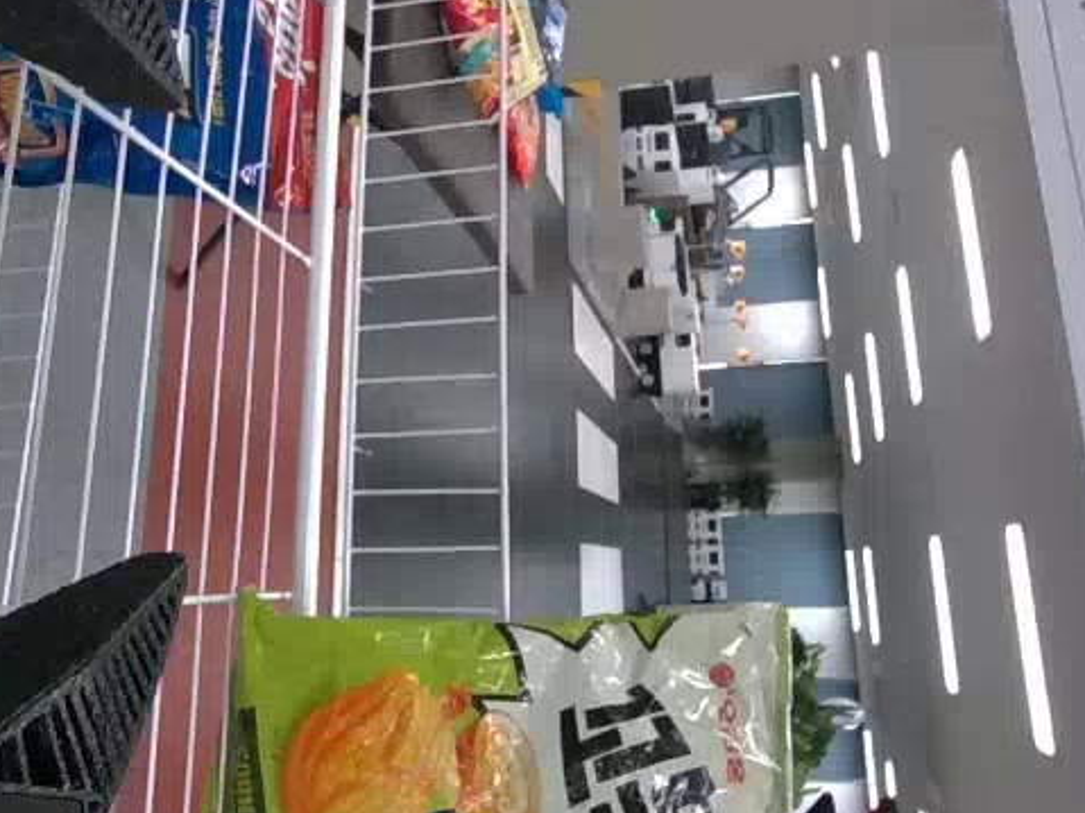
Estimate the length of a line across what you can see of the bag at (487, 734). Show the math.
Physical size ≈ 21.7 cm
Edges: (229, 734), (787, 734)
Size in pixels = 787 - 229 = 558 px
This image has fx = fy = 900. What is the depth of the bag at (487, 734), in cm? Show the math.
Depth = focal length × physical size / size in pixels = 900 × 21.7 / 558 = 35.0 cm
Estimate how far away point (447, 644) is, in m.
0.349
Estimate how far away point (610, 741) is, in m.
0.342
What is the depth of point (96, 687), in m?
0.129
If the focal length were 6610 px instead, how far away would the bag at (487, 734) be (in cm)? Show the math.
Depth = focal length × physical size / size in pixels = 6610 × 21.7 / 558 = 257.1 cm
